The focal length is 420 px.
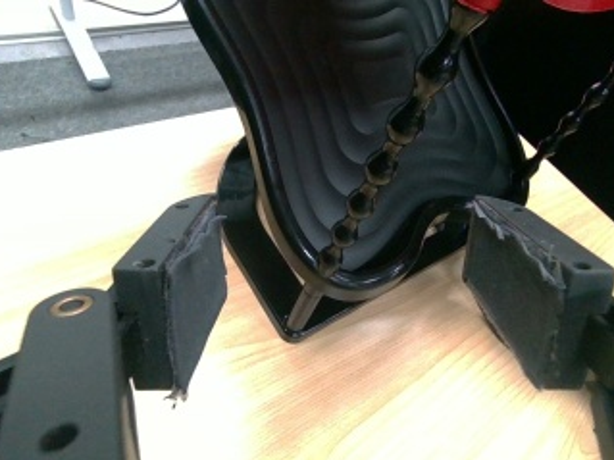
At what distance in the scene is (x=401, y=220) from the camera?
33.8cm

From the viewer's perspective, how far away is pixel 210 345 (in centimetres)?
34.0

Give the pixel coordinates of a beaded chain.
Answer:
(393, 145)

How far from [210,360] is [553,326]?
298 millimetres

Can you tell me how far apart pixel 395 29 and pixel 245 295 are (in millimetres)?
273

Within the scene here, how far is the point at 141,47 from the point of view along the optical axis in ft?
5.111

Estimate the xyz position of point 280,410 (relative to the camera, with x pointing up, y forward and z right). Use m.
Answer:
(-0.141, 0.324, -0.021)

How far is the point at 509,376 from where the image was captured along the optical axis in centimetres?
39.4

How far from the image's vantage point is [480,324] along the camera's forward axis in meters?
0.421

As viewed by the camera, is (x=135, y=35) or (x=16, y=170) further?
(x=135, y=35)

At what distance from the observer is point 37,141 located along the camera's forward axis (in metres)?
1.186

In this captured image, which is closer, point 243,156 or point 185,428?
point 185,428

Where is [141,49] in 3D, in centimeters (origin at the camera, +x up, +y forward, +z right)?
(66.7, 155.3, -61.0)

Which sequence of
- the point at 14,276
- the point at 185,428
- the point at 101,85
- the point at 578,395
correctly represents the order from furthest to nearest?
the point at 101,85, the point at 578,395, the point at 14,276, the point at 185,428

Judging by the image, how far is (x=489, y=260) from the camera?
3.83 inches

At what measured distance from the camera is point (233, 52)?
0.283 metres

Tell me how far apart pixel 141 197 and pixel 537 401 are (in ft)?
1.395

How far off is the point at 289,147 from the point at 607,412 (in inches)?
9.94
